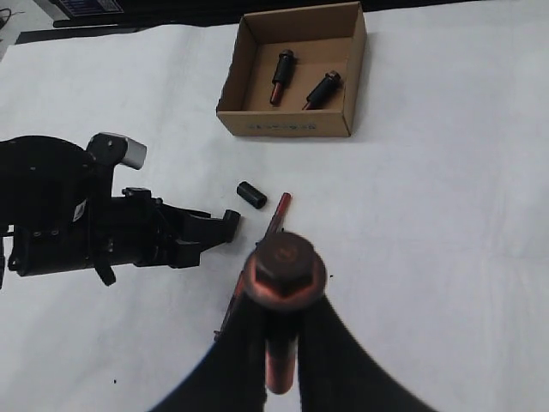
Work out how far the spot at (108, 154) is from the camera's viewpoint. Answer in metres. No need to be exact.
The distance between the lens and the spot at (108, 154) is 0.36 m.

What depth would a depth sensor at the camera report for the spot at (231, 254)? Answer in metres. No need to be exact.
From the viewpoint of this photo, the spot at (231, 254) is 0.48 m away.

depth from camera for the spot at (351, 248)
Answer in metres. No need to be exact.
From the viewpoint of this photo, the spot at (351, 248) is 0.44 m away.

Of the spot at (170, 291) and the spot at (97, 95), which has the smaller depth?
Between the spot at (170, 291) and the spot at (97, 95), the one closer to the camera is the spot at (170, 291).

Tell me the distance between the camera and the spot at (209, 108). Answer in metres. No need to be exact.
The range from the camera to the spot at (209, 108) is 0.58 m.

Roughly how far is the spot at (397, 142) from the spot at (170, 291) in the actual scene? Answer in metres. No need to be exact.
Straight-line distance, the spot at (397, 142) to the spot at (170, 291): 0.31 m.

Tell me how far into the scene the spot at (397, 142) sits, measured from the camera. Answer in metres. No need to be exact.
The depth at the spot at (397, 142) is 0.47 m.

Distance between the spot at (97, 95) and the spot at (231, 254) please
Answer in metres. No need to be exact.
The vector from the spot at (97, 95) to the spot at (231, 254) has a length of 0.36 m.

